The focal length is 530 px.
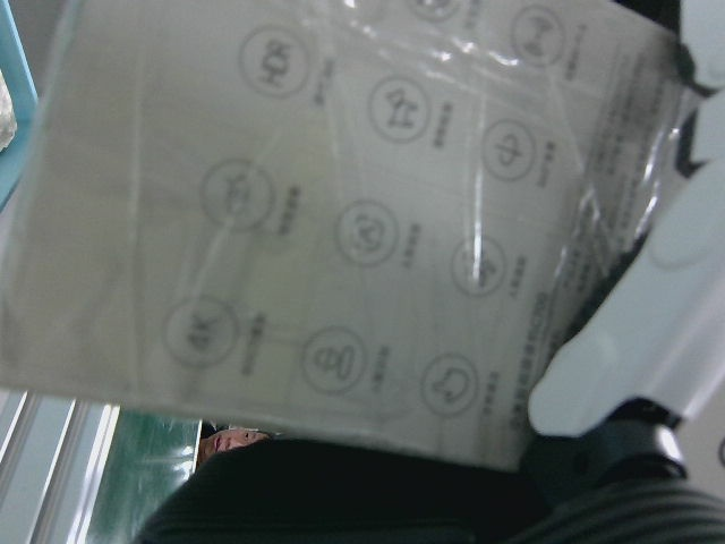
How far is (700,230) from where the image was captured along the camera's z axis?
0.259 ft

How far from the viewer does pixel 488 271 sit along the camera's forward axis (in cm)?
8.5

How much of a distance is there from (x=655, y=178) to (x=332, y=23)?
62 millimetres

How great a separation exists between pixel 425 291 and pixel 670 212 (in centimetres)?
3.9

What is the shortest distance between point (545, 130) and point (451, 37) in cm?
2.2

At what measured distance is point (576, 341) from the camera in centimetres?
8.7

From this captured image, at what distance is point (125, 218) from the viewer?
74 millimetres

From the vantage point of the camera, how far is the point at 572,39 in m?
0.089

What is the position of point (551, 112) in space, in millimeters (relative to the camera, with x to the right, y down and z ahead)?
(32, -27, 88)

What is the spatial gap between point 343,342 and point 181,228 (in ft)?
0.096

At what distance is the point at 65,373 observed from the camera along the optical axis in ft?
0.240

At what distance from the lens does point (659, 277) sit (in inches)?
3.16

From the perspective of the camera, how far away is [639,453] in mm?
78

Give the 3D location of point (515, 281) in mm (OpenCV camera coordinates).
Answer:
(25, 1, 86)

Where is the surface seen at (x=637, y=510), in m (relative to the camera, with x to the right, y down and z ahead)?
(0.037, 0.032, 0.072)

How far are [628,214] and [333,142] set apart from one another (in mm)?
53

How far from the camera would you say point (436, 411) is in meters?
0.084

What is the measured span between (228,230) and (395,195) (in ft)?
0.085
